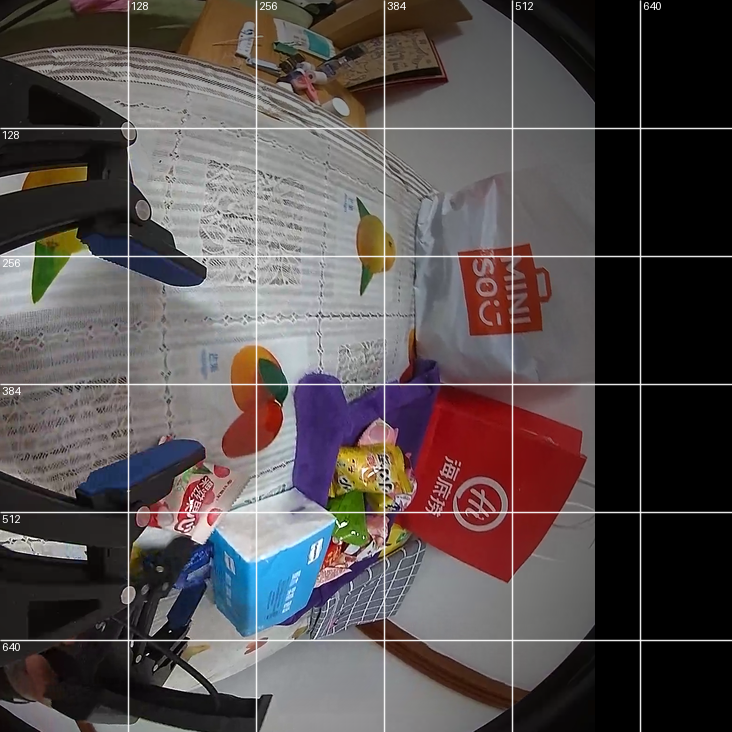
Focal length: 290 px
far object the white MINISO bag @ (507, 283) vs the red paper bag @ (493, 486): the red paper bag
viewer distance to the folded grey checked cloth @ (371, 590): 45.7 centimeters
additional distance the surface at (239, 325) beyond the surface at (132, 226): 11.0 centimeters
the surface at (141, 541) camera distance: 15.8 centimeters
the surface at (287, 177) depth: 17.0 centimeters
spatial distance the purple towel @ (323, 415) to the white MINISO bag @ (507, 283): 23.2 centimeters
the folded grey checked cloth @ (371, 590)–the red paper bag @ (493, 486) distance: 36.6 centimeters
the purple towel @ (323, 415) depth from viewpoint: 21.4 centimeters
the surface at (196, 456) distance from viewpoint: 10.4 centimeters
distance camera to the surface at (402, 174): 26.1 centimeters
